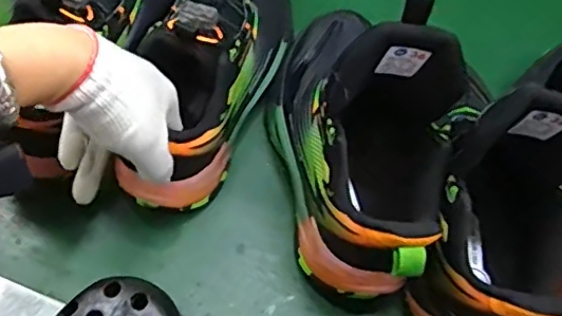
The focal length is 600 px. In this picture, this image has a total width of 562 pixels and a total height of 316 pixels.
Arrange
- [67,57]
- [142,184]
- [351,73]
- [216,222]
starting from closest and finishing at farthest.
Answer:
[67,57] → [351,73] → [142,184] → [216,222]

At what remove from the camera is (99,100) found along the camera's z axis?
332mm

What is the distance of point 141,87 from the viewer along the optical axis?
356 mm

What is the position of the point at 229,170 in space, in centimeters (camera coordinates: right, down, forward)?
(-4.5, 1.1, 51.1)

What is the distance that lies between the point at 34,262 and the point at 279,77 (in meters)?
0.256

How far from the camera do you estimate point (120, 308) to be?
0.929ft

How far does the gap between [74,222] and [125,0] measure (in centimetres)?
18.3

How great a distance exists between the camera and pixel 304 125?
474mm

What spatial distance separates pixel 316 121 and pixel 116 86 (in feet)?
0.569

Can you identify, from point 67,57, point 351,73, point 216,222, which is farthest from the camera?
point 216,222

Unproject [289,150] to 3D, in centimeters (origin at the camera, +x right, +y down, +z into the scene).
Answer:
(0.5, -0.5, 49.1)

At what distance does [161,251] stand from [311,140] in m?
0.147

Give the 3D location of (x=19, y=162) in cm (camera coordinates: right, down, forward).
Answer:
(-14.8, 0.2, 32.2)

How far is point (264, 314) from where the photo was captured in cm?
45.8

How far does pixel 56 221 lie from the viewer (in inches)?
18.42

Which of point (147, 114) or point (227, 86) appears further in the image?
point (227, 86)

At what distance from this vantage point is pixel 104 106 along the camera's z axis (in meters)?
0.334

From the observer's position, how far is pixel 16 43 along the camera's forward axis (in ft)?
0.991

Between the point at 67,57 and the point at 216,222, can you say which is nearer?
the point at 67,57

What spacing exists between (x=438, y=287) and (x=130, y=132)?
9.52 inches

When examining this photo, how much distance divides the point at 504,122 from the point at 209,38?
19.3 centimetres

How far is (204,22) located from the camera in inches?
16.39

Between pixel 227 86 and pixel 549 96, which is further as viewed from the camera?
pixel 227 86
